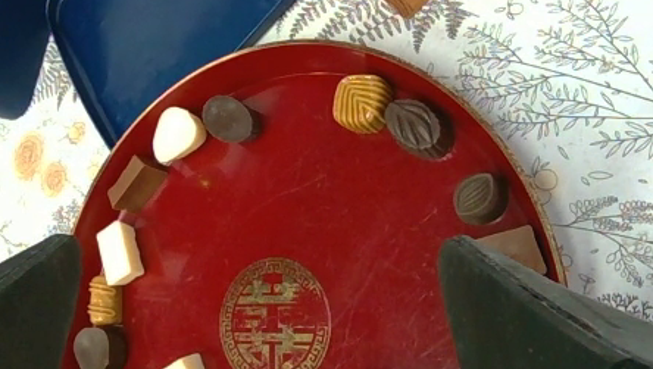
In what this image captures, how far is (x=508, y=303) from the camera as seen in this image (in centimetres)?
11.3

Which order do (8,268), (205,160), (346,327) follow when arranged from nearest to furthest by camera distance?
1. (8,268)
2. (346,327)
3. (205,160)

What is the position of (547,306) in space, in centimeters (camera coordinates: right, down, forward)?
(3.4, 1.9, 10.2)

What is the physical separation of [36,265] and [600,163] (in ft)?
0.789

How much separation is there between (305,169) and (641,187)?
0.160 meters

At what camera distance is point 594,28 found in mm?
295

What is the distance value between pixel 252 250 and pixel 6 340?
0.834ft

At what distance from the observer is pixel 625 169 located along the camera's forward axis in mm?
279

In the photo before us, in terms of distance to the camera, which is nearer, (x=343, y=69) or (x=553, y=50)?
(x=553, y=50)

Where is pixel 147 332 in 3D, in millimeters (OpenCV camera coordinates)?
(-109, 91, 381)

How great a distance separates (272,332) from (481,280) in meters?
0.230

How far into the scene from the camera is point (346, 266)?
32.7 cm

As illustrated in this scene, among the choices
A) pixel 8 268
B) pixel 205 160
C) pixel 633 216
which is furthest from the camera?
pixel 205 160

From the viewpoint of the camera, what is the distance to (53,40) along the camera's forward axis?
19.39 inches

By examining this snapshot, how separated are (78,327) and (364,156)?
215 mm

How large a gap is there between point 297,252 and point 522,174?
0.126 meters

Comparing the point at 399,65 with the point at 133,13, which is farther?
the point at 133,13

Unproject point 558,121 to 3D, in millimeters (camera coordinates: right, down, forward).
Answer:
(103, -28, 295)

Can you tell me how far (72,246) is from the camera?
142mm

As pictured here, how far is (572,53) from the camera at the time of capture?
0.298 meters

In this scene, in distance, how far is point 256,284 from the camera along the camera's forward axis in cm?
35.1

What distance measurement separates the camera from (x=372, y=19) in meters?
0.351

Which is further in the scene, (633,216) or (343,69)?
(343,69)
